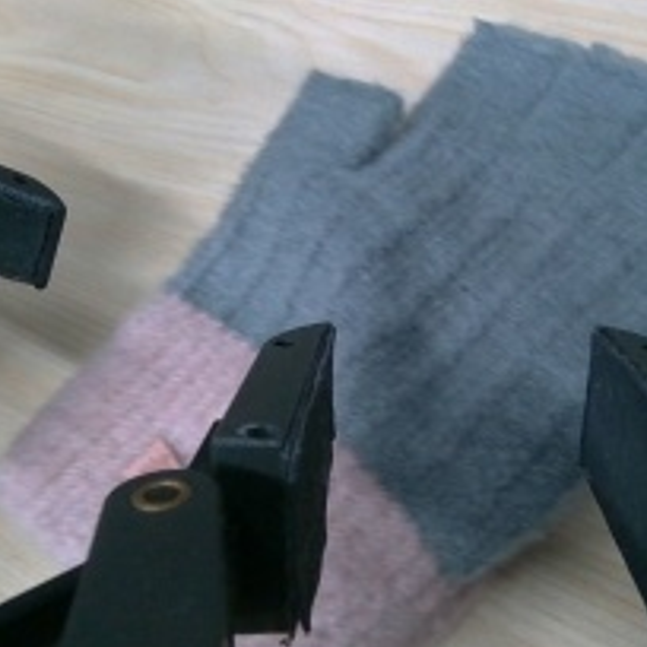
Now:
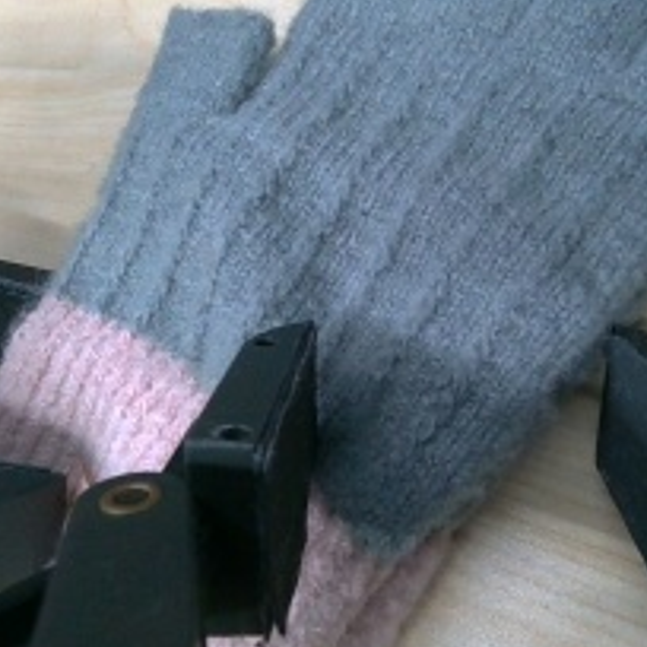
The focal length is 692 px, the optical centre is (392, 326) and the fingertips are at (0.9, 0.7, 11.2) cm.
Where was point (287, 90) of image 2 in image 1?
[409, 164]
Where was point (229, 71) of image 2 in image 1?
[360, 135]
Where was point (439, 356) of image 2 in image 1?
[517, 420]
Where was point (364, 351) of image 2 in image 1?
[450, 404]
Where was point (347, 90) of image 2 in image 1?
[463, 181]
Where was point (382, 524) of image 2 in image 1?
[462, 555]
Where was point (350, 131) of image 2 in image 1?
[460, 216]
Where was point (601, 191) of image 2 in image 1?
out of view
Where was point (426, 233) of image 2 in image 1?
[516, 318]
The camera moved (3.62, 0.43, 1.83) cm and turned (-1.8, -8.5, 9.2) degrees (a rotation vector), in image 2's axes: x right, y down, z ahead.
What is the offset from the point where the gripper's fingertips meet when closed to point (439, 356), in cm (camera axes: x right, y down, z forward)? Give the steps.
Same point in image 1: (517, 420)
Lens distortion: small
Corrected for the turn = (517, 420) rotated by (1.8, 8.5, -9.2) degrees = (638, 371)
Disparity in x = 638 - 439 = 199 px
Pixels from centre = 638 - 392 = 246 px
Depth = (focal length * move right - pixels from centre * move ahead) / disparity = (692 * 3.62 - 246 * 1.83) / 199 = (2505.04 - 450.18) / 199 = 2054.86 / 199 = 10.3 cm
Right of the camera = (x - centre x) * depth / focal length = (439 - 392) * 10.3 / 692 = 0.7 cm
Down from the camera = (y - centre y) * depth / focal length = (356 - 326) * 10.3 / 692 = 0.4 cm
From the fingertips = (right, down, depth) - fingertips = (0.7, 0.4, 10.3) - (0.9, 0.7, 11.2) = (-0.2, -0.3, -0.9) cm
If I closed now, would that point be between the fingertips? yes
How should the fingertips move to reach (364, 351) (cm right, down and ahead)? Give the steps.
Same point in image 1: (450, 404)
Lens distortion: small
Corrected for the turn = (450, 404) rotated by (1.8, 8.5, -9.2) degrees = (565, 365)
Disparity in x = 565 - 364 = 201 px
Pixels from centre = 565 - 392 = 173 px
Depth = (focal length * move right - pixels from centre * move ahead) / disparity = (692 * 3.62 - 173 * 1.83) / 201 = (2505.04 - 316.59) / 201 = 2188.45 / 201 = 10.9 cm
Right of the camera = (x - centre x) * depth / focal length = (364 - 392) * 10.9 / 692 = -0.4 cm
Down from the camera = (y - centre y) * depth / focal length = (351 - 326) * 10.9 / 692 = 0.4 cm
From the fingertips = (right, down, depth) - fingertips = (-0.4, 0.4, 10.9) - (0.9, 0.7, 11.2) = (-1.3, -0.3, -0.3) cm
If I closed now, would that point be between the fingertips? yes
